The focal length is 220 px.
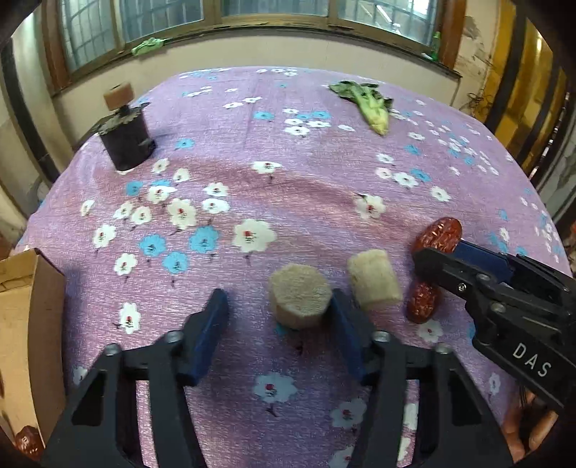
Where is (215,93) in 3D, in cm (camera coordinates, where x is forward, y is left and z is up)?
(31.5, 10.5, 24.7)

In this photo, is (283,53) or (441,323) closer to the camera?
(441,323)

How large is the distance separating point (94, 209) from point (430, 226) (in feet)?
0.935

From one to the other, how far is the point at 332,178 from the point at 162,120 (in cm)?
25.7

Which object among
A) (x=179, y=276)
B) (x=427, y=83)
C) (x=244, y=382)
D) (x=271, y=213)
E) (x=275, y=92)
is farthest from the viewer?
(x=427, y=83)

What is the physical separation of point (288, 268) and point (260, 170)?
8.7 centimetres

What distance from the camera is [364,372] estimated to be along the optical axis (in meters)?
0.062

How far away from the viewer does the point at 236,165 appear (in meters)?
0.174

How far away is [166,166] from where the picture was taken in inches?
7.48

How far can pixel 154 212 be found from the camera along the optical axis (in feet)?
0.520

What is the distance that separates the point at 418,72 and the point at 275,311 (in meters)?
1.341

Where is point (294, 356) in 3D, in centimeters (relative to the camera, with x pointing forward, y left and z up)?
(10.7, -0.9, -6.4)

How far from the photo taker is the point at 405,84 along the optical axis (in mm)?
832

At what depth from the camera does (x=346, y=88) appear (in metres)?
0.303

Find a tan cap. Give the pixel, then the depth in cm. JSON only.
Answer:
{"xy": [118, 96], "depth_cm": 14.8}

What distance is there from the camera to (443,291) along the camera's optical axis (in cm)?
12.3

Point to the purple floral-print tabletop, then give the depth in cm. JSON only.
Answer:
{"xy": [306, 201], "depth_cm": 16.1}

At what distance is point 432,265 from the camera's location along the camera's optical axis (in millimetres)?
105

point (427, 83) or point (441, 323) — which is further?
point (427, 83)
